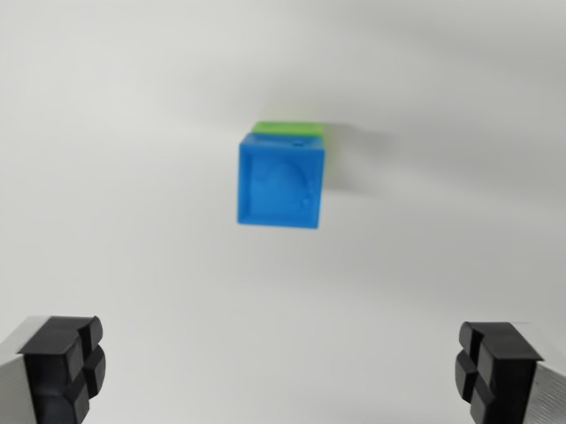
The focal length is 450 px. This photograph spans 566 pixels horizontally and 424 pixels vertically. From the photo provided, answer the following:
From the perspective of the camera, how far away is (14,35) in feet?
1.190

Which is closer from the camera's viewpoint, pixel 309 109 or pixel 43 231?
pixel 309 109

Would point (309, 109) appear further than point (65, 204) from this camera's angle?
No

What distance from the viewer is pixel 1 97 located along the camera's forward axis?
37.6cm

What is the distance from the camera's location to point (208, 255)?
0.415 metres

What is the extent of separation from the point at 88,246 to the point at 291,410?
0.258 m

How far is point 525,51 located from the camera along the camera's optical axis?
14.30 inches

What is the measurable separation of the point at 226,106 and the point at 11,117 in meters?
0.182

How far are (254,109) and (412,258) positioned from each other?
19.7cm

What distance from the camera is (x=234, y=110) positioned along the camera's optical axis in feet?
1.241

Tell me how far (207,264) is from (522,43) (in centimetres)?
32.6

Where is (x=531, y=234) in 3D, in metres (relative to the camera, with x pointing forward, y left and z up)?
(0.407, -0.217, -0.019)

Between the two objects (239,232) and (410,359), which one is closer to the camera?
(239,232)

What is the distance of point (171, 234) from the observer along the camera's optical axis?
40.9cm

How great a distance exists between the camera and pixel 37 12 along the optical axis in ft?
1.175

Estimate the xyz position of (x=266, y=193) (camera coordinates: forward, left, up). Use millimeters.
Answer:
(287, 15, 13)

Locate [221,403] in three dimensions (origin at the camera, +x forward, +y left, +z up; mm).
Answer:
(460, 70, -194)

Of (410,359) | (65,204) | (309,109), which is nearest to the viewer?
(309,109)

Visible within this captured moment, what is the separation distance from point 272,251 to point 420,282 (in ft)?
0.464

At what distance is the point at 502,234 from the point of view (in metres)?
0.407

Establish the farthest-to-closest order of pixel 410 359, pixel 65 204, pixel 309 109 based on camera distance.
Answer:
pixel 410 359
pixel 65 204
pixel 309 109

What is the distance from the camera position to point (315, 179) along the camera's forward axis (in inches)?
11.21

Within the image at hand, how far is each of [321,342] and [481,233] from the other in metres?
0.182
